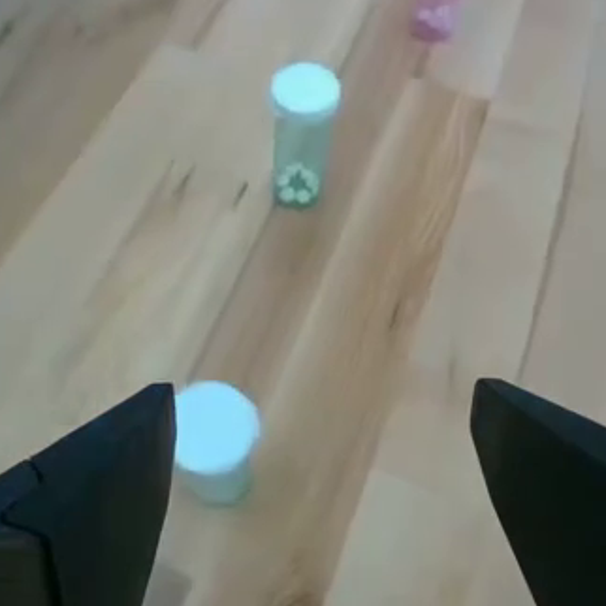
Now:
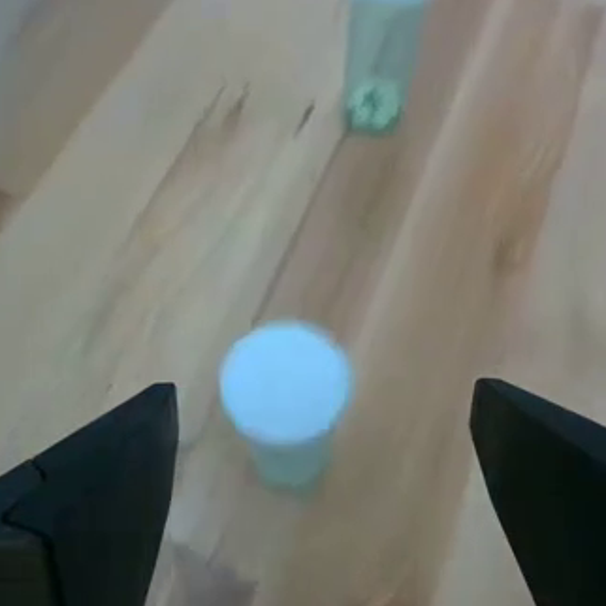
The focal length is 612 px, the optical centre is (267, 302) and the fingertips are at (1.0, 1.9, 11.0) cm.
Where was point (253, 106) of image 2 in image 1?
[197, 182]
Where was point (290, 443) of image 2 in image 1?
[216, 470]
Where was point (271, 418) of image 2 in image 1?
[203, 450]
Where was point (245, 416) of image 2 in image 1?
[181, 449]
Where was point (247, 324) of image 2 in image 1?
[191, 367]
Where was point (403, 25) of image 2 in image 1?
[319, 131]
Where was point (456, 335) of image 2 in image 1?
[358, 378]
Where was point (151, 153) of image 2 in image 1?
[112, 219]
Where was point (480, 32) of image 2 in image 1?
[390, 120]
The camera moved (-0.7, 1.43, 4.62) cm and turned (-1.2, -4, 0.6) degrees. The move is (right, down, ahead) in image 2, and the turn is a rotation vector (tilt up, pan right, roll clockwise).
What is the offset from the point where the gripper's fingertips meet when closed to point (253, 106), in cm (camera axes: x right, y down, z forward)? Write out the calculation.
In image 1: (197, 182)
Lens distortion: small
Without the rotation = (197, 182) rotated by (1.2, 4, -0.6) degrees = (238, 170)
Shift in y = 170 - 106 = 64 px
Pixels from centre = 170 - 302 = -132 px
Depth = (focal length * move down - pixels from centre * move ahead) / shift = (612 * 1.43 - (-132) * 4.62) / 64 = (875.16 - (-609.84)) / 64 = 1485 / 64 = 23.2 cm
Right of the camera = (x - centre x) * depth / focal length = (253 - 267) * 23.2 / 612 = -0.5 cm
Down from the camera = (y - centre y) * depth / focal length = (106 - 302) * 23.2 / 612 = -7.4 cm
Offset = (right, down, depth) - fingertips = (-0.5, -7.4, 23.2) - (1.0, 1.9, 11.0) = (-1.5, -9.3, 12.2) cm
If I closed now, would that point be between the fingertips? no
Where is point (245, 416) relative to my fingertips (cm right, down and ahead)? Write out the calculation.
In image 1: (181, 449)
Lens distortion: small
Without the rotation = (181, 449) rotated by (1.2, 4, -0.6) degrees = (226, 435)
Shift in x = 226 - 245 = -19 px
Pixels from centre = 226 - 267 = -41 px
Depth = (focal length * move right - pixels from centre * move ahead) / shift = (612 * (-0.7) - (-41) * 4.62) / (-19) = (-428.4 - (-189.42)) / (-19) = -238.98 / (-19) = 12.6 cm
Right of the camera = (x - centre x) * depth / focal length = (245 - 267) * 12.6 / 612 = -0.5 cm
Down from the camera = (y - centre y) * depth / focal length = (416 - 302) * 12.6 / 612 = 2.3 cm
Offset = (right, down, depth) - fingertips = (-0.5, 2.3, 12.6) - (1.0, 1.9, 11.0) = (-1.5, 0.4, 1.6) cm
If I closed now, would that point be between the fingertips? maybe
